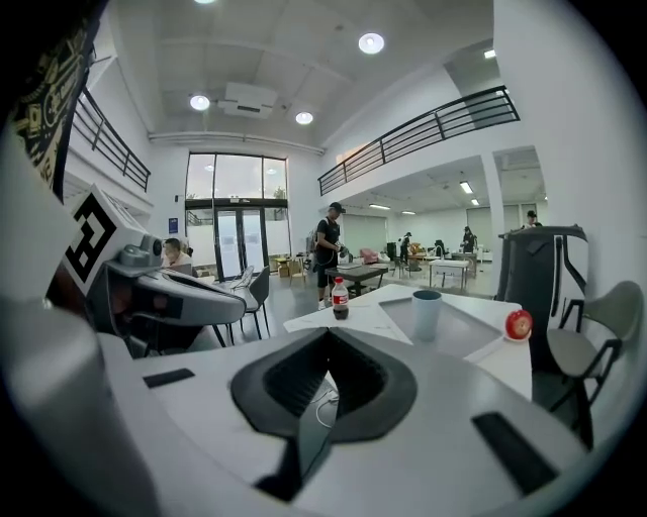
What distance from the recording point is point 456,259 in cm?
365.2

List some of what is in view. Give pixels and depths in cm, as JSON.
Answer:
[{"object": "cup", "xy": [427, 315], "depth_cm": 33.6}]

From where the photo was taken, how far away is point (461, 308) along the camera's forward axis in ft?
1.558

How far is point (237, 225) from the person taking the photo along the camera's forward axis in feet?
15.329

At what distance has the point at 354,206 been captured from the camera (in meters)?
5.921

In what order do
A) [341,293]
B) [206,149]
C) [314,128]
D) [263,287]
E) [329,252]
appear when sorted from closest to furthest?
[341,293] → [263,287] → [329,252] → [206,149] → [314,128]

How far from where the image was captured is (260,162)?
4883mm

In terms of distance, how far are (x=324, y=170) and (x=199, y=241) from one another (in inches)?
205.50

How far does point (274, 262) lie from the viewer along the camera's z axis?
541.0 centimetres

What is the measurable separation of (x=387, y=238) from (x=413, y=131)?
4.833 m

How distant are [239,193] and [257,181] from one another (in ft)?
2.602

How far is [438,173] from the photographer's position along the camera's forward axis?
2749mm

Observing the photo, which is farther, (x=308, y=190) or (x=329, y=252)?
(x=308, y=190)

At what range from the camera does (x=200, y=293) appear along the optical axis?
111 mm

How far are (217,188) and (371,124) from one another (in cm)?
517.8

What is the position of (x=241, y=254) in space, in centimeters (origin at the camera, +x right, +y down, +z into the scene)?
(-288.9, -6.1, 477.6)

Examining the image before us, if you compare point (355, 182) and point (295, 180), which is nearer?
point (355, 182)

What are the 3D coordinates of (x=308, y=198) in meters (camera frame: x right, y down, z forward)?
(-0.694, -2.272, 5.707)
